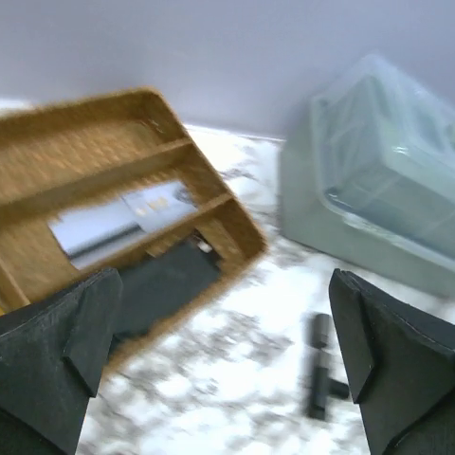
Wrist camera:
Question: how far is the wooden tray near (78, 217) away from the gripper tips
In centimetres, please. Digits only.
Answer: 30

